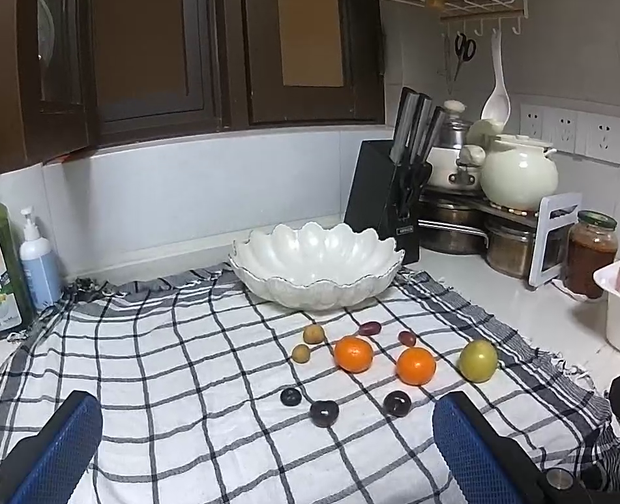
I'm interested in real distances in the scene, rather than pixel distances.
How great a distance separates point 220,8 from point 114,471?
82.5cm

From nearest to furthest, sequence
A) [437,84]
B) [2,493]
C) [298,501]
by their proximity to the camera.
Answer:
[2,493] < [298,501] < [437,84]

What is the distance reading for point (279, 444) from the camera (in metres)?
0.350

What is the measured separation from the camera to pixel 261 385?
43.6cm

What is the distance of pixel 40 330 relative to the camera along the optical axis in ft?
1.669

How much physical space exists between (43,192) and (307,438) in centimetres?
58.4

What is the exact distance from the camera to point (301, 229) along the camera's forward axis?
791 millimetres

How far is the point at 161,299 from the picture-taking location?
25.29 inches

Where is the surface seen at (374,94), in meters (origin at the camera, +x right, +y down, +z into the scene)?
(0.166, -0.392, 0.938)

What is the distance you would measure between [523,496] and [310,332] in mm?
458

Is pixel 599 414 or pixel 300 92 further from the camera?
pixel 300 92

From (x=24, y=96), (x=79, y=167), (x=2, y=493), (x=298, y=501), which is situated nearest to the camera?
(x=2, y=493)

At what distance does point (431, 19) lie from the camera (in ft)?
2.687

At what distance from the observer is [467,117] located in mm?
820

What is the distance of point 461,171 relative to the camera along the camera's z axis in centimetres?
78.3

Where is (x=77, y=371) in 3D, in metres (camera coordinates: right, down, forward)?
(-0.301, 0.153, 0.442)

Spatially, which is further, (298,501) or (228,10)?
(228,10)

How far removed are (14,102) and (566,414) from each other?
0.686 meters

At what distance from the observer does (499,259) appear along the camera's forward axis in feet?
2.412

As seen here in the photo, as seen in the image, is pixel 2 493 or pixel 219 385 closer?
pixel 2 493

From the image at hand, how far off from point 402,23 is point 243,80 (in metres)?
0.415

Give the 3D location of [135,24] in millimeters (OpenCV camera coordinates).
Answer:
(-354, -495, 698)

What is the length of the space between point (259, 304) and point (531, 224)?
490mm
